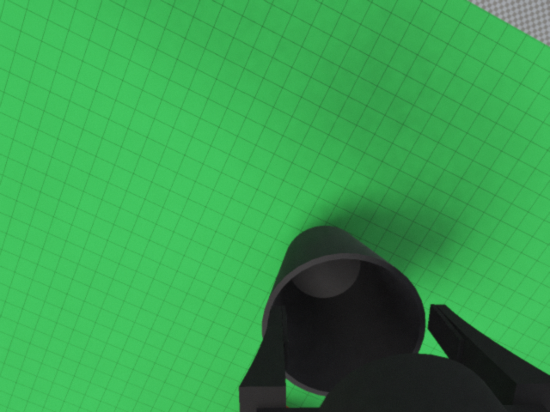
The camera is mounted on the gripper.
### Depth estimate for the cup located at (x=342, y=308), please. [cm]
26

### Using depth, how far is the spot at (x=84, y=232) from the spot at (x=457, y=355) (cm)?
25

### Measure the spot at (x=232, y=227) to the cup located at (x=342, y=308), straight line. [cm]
10

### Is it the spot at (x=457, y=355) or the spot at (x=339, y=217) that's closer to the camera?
spot at (x=457, y=355)

